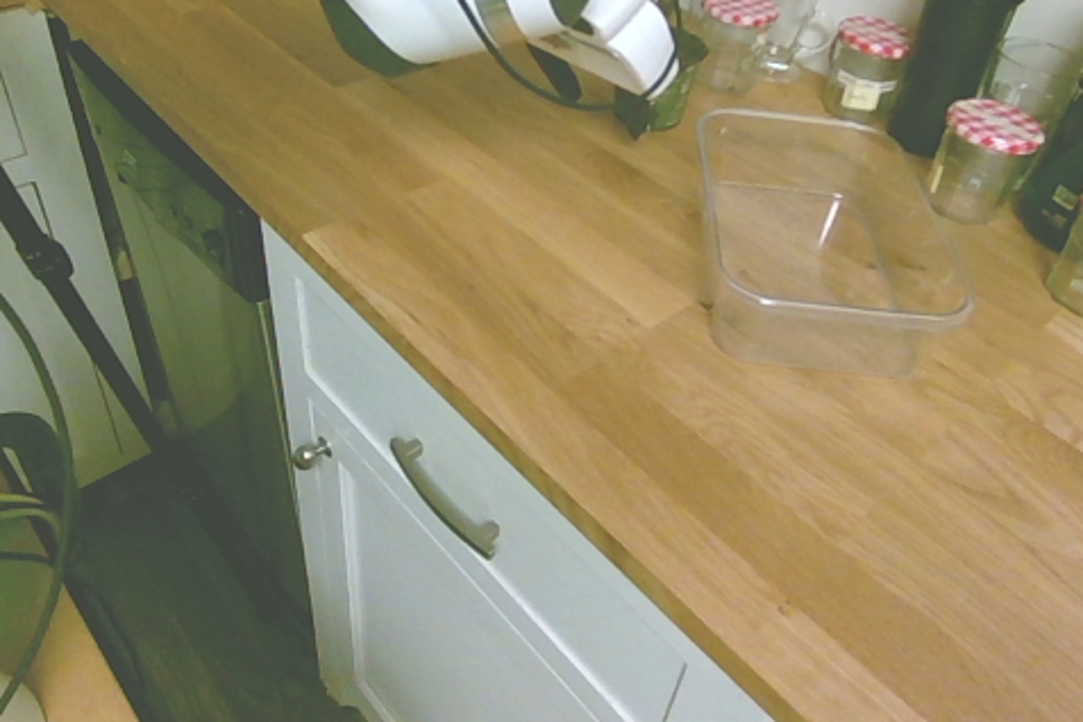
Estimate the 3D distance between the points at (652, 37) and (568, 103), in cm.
20.0
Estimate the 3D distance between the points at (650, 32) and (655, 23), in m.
0.008
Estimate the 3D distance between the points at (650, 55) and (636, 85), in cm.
3.6
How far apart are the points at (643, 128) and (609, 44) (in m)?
0.157
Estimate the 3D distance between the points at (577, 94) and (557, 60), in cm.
5.7
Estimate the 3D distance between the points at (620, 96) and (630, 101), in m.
0.010
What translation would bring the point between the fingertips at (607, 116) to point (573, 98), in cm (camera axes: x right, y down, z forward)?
-3.3, -2.0, 1.4
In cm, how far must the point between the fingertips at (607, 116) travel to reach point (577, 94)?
4.1
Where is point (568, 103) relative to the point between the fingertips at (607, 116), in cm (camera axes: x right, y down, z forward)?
-3.7, -1.5, 1.2
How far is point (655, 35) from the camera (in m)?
0.683
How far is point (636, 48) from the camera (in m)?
0.676
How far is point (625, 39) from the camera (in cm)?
67.2
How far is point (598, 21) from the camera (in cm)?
65.4
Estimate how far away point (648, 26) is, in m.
0.678
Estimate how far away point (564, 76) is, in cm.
84.5
